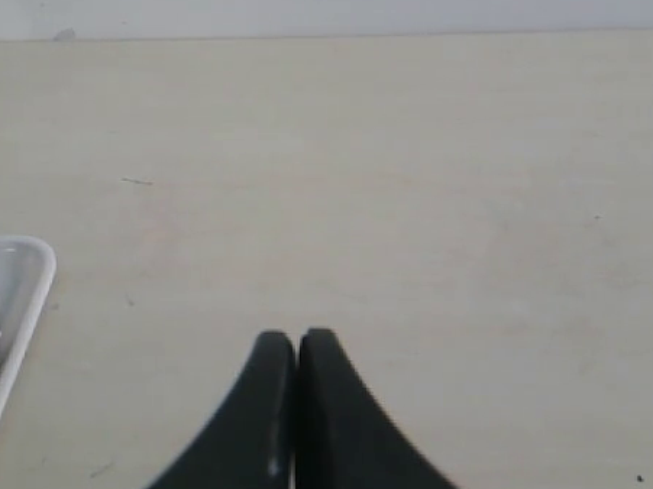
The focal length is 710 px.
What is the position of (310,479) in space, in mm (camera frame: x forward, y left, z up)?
(92, 2, -29)

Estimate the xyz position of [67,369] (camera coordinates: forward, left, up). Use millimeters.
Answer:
(351, 126, -61)

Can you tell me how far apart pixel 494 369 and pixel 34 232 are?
280 millimetres

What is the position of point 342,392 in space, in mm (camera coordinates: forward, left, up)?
(96, -2, -19)

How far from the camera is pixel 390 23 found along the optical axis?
0.657 m

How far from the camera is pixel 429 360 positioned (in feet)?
1.166

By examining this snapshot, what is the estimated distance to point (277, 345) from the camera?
110mm

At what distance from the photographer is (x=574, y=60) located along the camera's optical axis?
621mm

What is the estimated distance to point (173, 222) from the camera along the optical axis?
441mm

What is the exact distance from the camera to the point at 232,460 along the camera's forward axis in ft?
0.260

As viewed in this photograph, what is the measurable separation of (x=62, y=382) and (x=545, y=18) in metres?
0.533

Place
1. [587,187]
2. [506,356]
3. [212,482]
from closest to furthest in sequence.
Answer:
[212,482] < [506,356] < [587,187]

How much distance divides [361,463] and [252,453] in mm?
12

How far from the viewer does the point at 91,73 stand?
1.988ft

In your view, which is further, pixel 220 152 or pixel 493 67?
pixel 493 67

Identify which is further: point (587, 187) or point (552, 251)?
point (587, 187)

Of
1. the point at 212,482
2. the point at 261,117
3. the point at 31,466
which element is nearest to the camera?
the point at 212,482

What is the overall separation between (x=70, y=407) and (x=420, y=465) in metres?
0.288

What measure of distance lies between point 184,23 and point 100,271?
1.076 feet

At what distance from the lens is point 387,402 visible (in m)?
0.336

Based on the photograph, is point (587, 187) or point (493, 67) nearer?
point (587, 187)

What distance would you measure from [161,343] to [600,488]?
0.209m

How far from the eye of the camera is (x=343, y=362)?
10.3 cm
